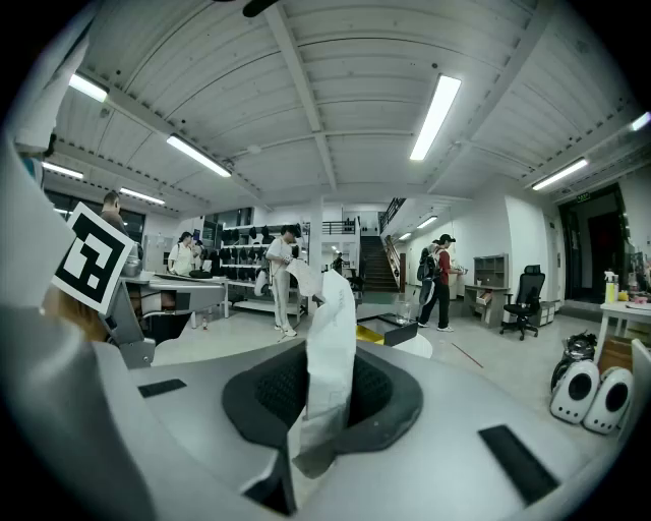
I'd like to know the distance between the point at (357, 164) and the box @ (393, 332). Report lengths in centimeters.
The straight-line distance between the point at (357, 164) and the box @ (393, 332) is 276.1 centimeters.
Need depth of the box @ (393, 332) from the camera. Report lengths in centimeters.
The estimated depth of the box @ (393, 332) from the camera is 59.6 centimeters.
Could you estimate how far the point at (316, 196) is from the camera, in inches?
Seen from the camera, the point at (316, 196) lies at a depth of 127.0 inches.
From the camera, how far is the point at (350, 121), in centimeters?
From where the picture was taken, the point at (350, 121) is about 153.5 centimeters away.
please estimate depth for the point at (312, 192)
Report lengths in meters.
The camera sees the point at (312, 192) at a depth of 3.242 meters.
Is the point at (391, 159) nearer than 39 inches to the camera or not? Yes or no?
no
